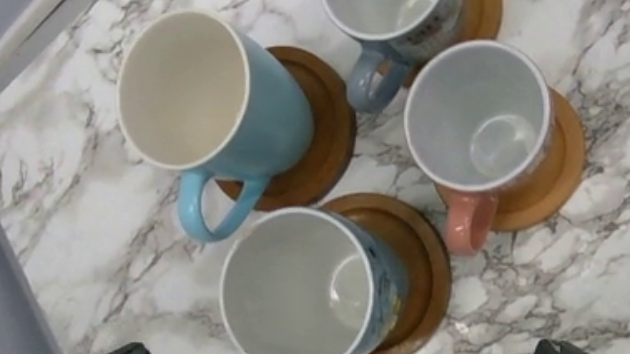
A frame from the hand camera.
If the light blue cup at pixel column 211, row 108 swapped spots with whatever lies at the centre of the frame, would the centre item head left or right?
Left
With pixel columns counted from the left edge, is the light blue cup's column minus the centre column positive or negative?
Negative
